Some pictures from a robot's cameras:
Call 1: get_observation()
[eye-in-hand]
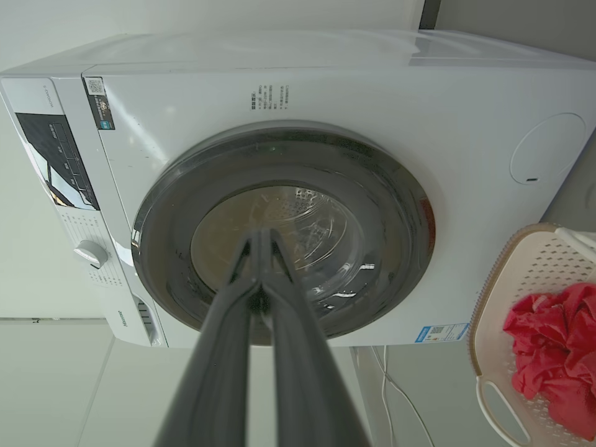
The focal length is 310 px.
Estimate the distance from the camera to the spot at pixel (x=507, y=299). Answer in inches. 21.5
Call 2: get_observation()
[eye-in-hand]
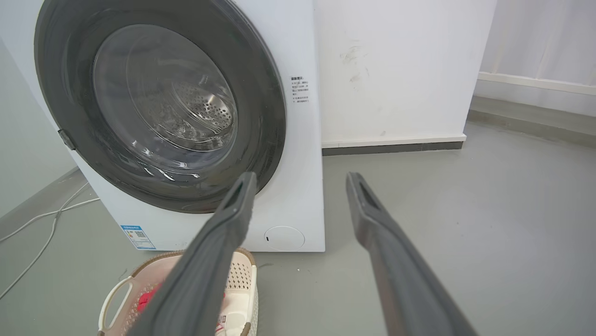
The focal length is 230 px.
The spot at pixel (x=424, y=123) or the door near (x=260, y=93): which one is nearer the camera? door near (x=260, y=93)
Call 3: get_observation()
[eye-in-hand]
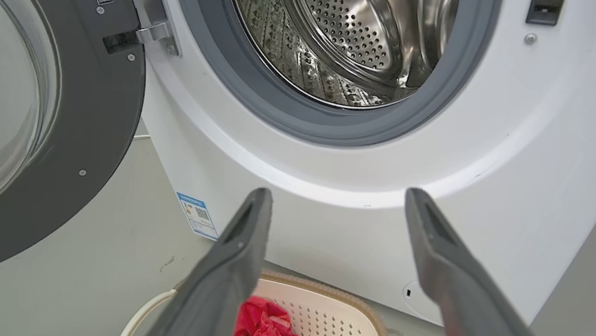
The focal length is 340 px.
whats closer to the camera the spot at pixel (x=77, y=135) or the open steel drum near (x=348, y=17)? spot at pixel (x=77, y=135)
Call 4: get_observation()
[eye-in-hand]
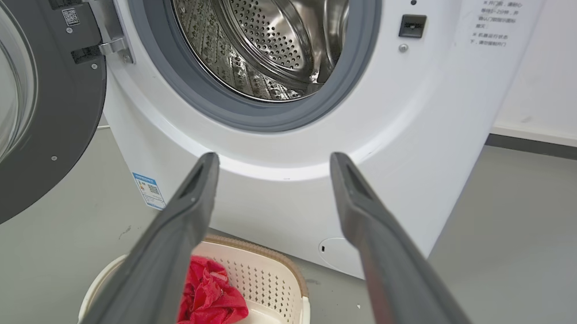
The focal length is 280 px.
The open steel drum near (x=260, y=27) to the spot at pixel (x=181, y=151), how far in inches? 16.3
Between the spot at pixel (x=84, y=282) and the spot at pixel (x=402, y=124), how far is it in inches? 27.1
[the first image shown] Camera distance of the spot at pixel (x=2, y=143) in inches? 33.2
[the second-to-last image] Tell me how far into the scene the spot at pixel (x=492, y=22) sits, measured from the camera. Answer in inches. 10.6
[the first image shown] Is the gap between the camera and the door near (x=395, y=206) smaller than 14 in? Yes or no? no
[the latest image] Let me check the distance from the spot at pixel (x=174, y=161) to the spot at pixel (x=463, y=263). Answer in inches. 24.8
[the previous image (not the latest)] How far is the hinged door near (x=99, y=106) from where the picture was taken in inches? 16.8
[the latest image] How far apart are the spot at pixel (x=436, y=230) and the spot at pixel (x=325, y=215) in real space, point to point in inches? 6.4
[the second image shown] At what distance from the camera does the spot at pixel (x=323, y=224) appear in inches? 24.0
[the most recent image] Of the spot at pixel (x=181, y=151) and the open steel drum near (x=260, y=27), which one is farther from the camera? open steel drum near (x=260, y=27)
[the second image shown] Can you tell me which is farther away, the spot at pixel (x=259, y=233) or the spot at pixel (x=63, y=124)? spot at pixel (x=259, y=233)
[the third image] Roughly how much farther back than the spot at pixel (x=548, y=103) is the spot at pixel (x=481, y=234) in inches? 3.9
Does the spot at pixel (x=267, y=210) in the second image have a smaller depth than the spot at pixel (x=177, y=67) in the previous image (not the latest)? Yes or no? no
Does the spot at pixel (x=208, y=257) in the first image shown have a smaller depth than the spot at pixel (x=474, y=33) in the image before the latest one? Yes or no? no
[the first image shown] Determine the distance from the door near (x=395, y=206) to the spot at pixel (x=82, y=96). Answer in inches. 17.4
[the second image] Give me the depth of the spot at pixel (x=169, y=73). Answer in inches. 18.5
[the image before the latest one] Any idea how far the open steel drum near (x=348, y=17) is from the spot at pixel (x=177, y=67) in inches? 15.3
